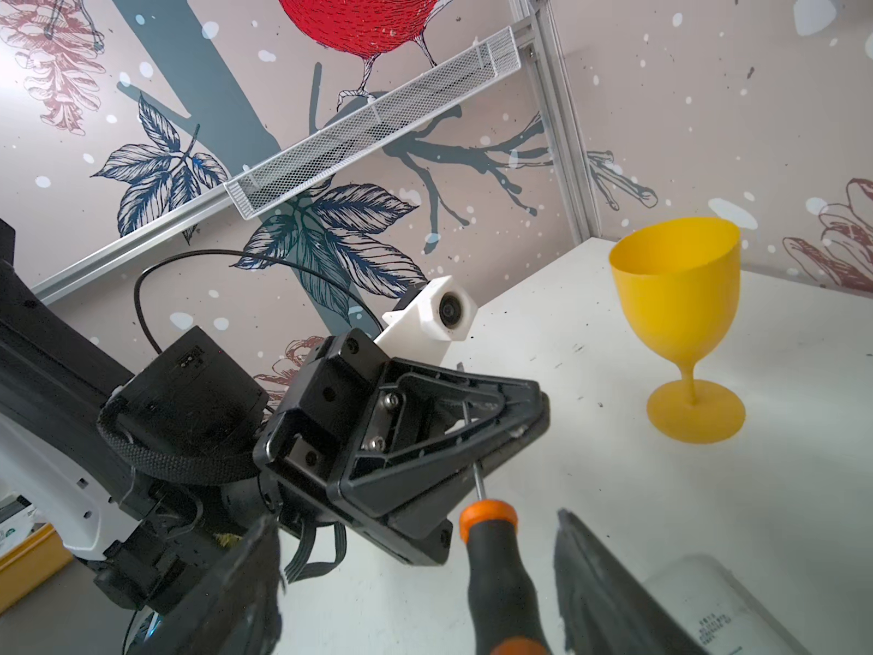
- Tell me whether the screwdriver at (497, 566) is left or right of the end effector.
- right
